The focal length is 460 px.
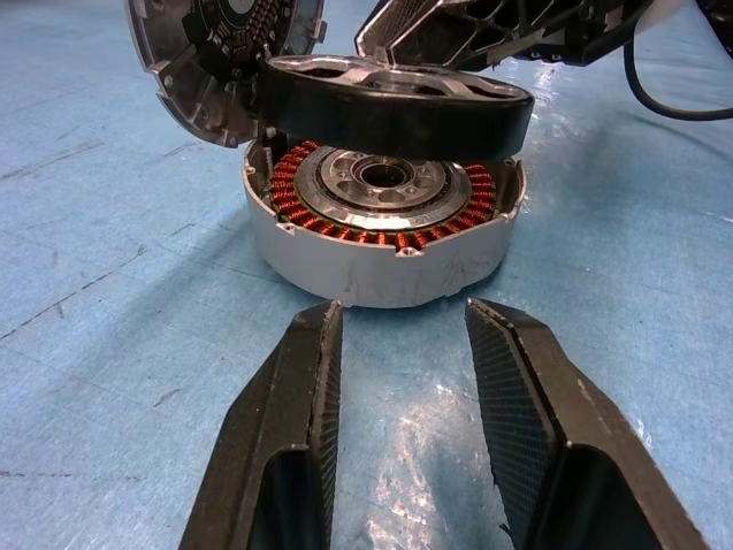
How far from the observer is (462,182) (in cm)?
15.1

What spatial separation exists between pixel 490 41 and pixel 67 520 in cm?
16.8

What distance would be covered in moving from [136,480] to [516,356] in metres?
0.090

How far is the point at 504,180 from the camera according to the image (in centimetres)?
15.5

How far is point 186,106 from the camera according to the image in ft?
0.387

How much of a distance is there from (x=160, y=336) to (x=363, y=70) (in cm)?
9.5

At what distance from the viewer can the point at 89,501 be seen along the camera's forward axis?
99mm

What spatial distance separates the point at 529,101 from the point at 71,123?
238 millimetres

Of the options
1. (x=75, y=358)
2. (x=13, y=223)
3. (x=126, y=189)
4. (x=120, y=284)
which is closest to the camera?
(x=75, y=358)

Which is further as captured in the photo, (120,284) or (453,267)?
(120,284)

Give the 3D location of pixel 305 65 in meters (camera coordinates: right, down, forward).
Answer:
(-0.014, -0.048, 0.102)

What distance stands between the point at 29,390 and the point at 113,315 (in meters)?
0.030

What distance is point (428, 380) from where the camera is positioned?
126 mm

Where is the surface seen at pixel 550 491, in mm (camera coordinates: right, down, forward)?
(25, 30, 61)

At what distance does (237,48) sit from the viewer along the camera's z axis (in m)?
0.134

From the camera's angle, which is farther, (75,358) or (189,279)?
(189,279)

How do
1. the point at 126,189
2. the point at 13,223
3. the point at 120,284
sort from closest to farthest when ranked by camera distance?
the point at 120,284 < the point at 13,223 < the point at 126,189

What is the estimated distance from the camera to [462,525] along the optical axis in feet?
0.314

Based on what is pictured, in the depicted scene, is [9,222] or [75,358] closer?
[75,358]

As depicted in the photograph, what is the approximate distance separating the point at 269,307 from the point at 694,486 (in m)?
0.122

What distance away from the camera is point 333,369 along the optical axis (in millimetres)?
77

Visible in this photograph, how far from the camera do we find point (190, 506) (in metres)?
0.099

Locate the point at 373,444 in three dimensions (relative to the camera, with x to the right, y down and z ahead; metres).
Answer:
(0.002, 0.042, 0.111)
